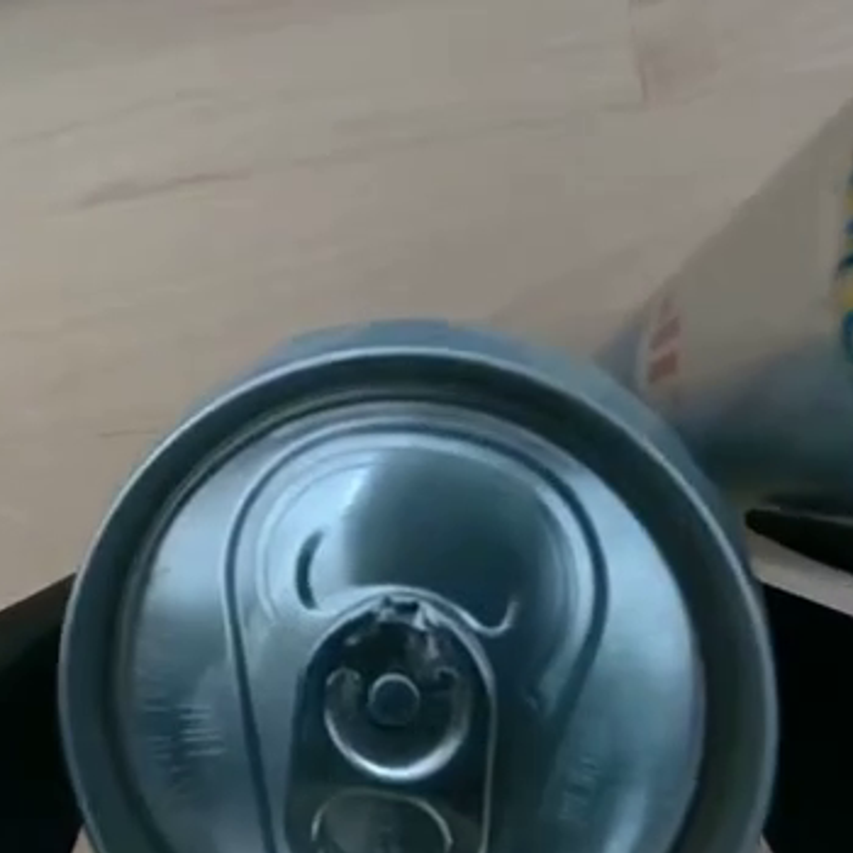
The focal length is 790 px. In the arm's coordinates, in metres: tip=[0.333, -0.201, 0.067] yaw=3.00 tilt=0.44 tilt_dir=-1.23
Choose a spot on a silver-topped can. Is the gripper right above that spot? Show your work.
Silver-topped can: at (415, 649)
Where the gripper would land: (411, 576)
Gap right in the image ≈ 0.004 m
Gap up in the image ≈ -0.002 m
Image right, in the arm's axes = (cos(yaw), sin(yaw)) = (cos(3.00), sin(3.00)) = (-0.990, 0.141)
Image up, in the arm's axes = (-sin(yaw), cos(yaw)) = (-0.141, -0.990)
Move = gap right * image right + gap up * image up = 0.004 * (-0.990, 0.141) + (-0.002) * (-0.141, -0.990) = (-0.004, 0.003) m
New position = tip + move = (0.333, -0.201) + (-0.004, 0.003) = (0.329, -0.198) m
Length of the move = sqrt((-0.004)^2 + 0.003^2) = 0.005 m
Lined up (within 0.02 m)? 0.005 < 0.02, so yes
